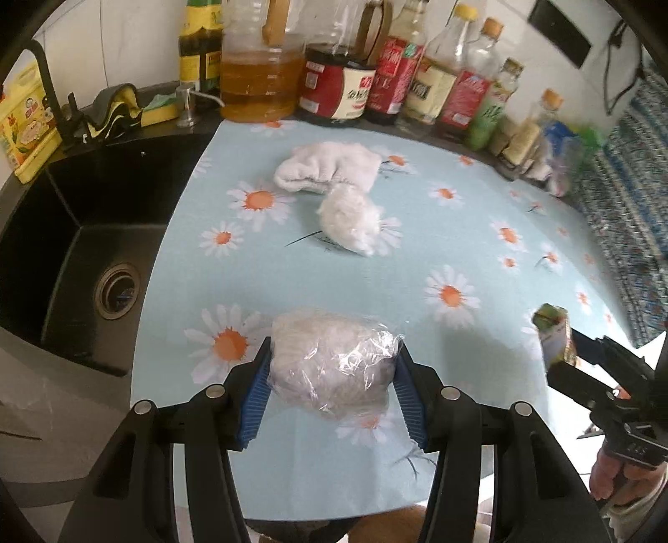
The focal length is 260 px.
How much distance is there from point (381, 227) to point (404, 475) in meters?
0.21

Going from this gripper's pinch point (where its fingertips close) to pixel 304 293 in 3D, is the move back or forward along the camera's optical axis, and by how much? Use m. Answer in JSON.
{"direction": "forward", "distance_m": 0.059}

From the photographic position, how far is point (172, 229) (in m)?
0.19

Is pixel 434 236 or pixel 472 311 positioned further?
pixel 434 236

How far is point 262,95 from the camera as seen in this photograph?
265 millimetres

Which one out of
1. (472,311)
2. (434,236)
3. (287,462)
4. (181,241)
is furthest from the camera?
(434,236)

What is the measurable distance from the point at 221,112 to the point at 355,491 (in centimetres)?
43.9

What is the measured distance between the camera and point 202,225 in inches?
7.84

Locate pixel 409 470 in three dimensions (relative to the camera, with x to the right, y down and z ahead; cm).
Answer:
(5.2, 13.4, 13.8)

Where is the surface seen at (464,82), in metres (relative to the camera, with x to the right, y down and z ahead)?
(0.199, -0.301, 0.272)

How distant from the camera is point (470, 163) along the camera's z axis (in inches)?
13.90

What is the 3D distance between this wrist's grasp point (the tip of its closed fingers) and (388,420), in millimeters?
76

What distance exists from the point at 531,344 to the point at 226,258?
305 millimetres

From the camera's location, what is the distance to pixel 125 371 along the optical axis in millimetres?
276

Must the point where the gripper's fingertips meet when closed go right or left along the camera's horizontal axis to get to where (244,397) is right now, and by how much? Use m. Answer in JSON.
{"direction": "left", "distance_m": 0.028}

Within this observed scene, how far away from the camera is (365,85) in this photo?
0.871 ft

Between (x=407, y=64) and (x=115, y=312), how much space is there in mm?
593

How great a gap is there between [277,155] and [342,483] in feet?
1.02

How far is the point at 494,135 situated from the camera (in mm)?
367

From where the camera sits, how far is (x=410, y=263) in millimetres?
222

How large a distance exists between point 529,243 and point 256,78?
1.405 feet

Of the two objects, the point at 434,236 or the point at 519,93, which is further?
the point at 519,93

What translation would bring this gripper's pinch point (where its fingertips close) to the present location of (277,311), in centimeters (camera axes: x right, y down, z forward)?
(-4.1, -1.2, 4.8)

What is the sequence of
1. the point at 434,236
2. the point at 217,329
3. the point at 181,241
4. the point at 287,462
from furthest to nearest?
the point at 434,236 → the point at 181,241 → the point at 217,329 → the point at 287,462

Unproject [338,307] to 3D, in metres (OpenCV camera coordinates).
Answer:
(0.003, 0.021, 0.189)

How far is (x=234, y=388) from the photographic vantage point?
7.5 cm

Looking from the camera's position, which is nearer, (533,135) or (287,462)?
(287,462)
